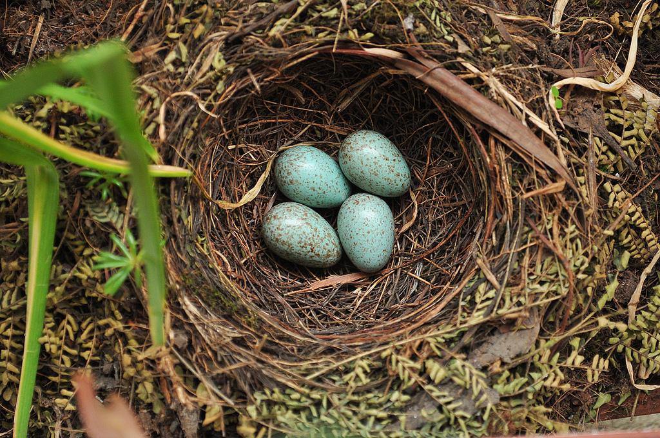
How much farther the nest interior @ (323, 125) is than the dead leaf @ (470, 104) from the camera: 32 millimetres.
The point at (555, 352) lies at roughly 152 millimetres from the camera.
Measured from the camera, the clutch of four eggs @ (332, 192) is 182 millimetres away.
